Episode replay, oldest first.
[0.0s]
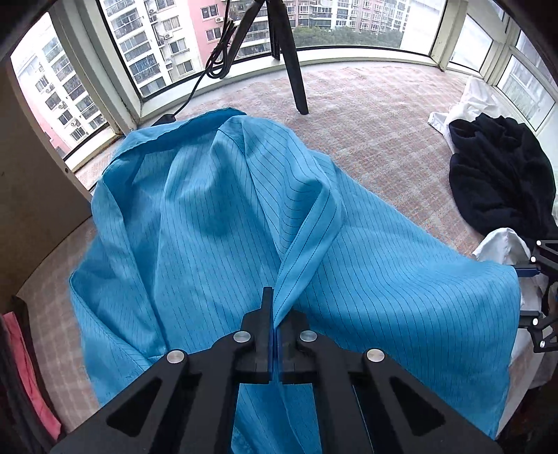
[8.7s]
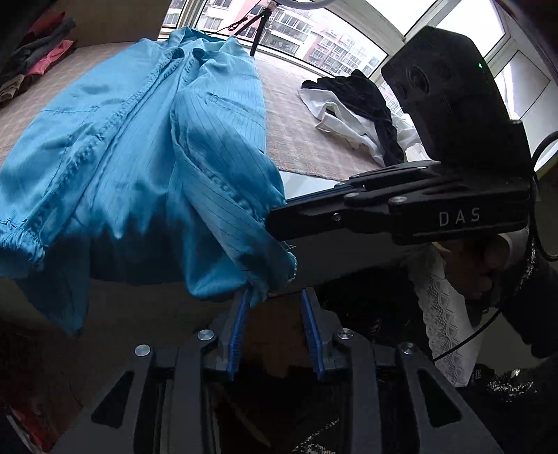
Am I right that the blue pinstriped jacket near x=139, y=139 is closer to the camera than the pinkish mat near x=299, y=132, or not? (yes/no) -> Yes
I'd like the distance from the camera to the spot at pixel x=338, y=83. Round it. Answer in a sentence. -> From where the picture was taken, the spot at pixel x=338, y=83 is about 44 cm away.
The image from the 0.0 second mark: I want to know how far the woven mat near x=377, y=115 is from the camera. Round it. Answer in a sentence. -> The woven mat near x=377, y=115 appears at a camera distance of 35 cm.
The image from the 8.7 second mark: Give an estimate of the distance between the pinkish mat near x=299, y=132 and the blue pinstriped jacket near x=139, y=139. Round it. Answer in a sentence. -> In the real scene, the pinkish mat near x=299, y=132 and the blue pinstriped jacket near x=139, y=139 are separated by 24 cm, point to point.
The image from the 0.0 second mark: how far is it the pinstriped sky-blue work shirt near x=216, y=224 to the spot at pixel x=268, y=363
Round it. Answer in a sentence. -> The direct distance between the pinstriped sky-blue work shirt near x=216, y=224 and the spot at pixel x=268, y=363 works out to 12 cm.
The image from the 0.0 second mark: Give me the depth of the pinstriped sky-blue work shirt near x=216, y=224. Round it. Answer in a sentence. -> The z-distance from the camera to the pinstriped sky-blue work shirt near x=216, y=224 is 16 cm.
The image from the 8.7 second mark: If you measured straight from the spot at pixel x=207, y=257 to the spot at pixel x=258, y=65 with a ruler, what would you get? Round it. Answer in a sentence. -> The spot at pixel x=207, y=257 and the spot at pixel x=258, y=65 are 57 cm apart.
